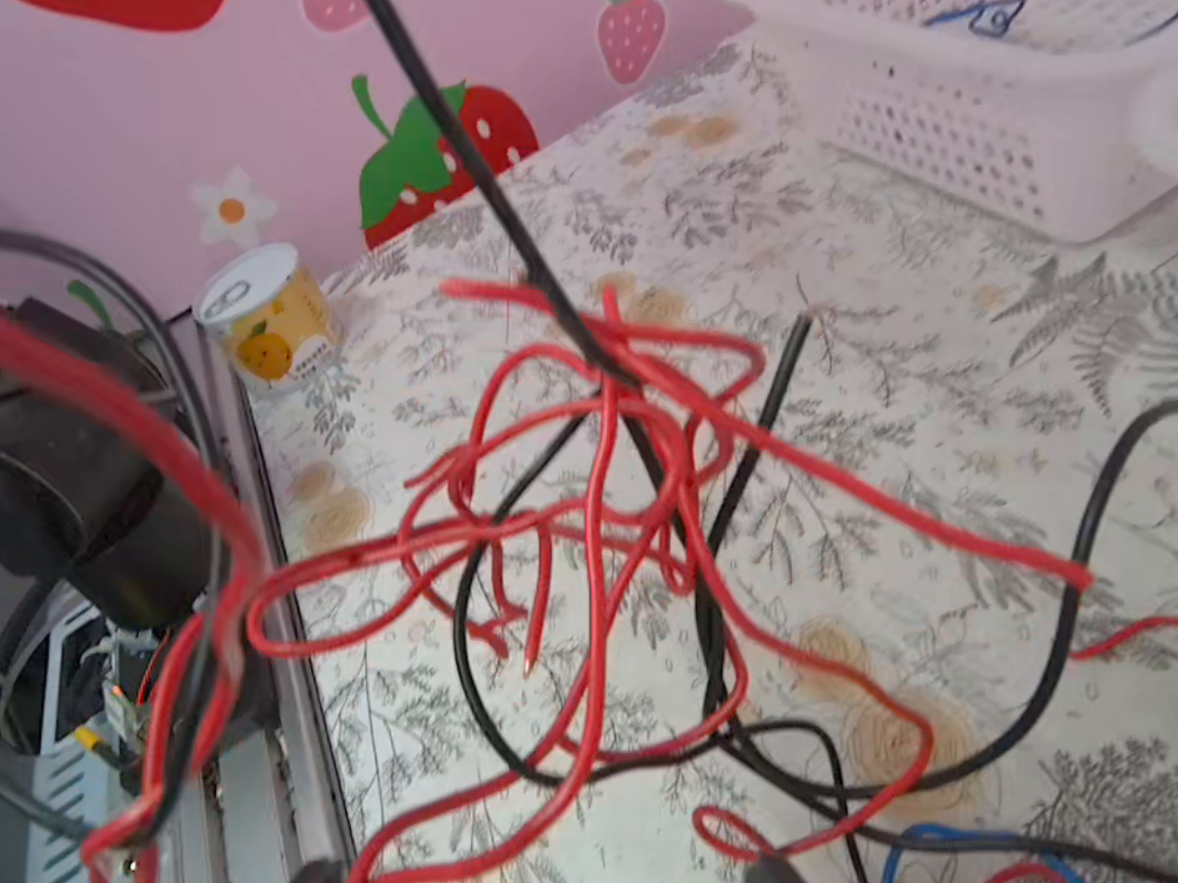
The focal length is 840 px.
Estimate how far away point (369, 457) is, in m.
0.468
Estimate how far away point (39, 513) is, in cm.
33.5
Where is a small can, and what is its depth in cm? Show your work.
Position in the image: (262, 301)
Edges: (224, 347), (317, 283)
Span in pixels = sqrt((317 - 224)^2 + (347 - 283)^2) = 113 px
Physical span: about 6.7 cm
Depth = focal length * physical span / span in pixels = 840 * 6.7 / 113 = 49.8 cm
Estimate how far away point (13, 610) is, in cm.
48.1
